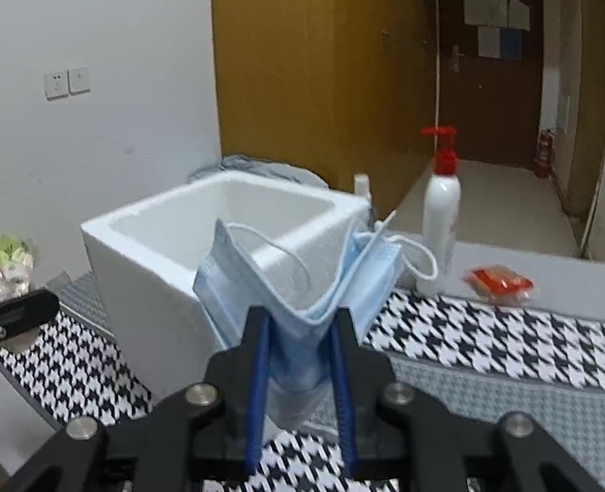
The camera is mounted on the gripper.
pixel 296,168 depth (from camera) - 162cm.
farthest of pixel 422,487 and pixel 307,472 - Pixel 307,472.
closer to camera (pixel 533,169 vs pixel 235,24) - Pixel 235,24.
further back: pixel 136,156 or pixel 570,441 - Pixel 136,156.
d(pixel 570,441, pixel 307,472) - 23cm.
